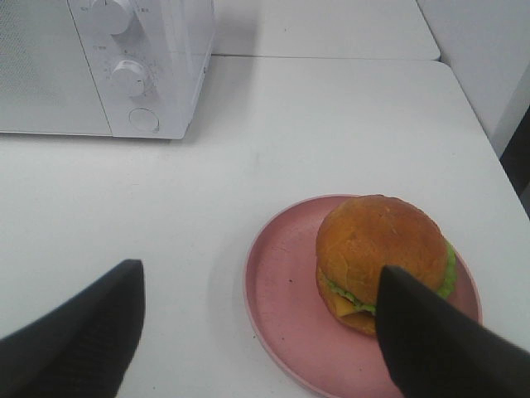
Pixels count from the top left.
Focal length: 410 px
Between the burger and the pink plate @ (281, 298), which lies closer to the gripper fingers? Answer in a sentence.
Closer one's the burger.
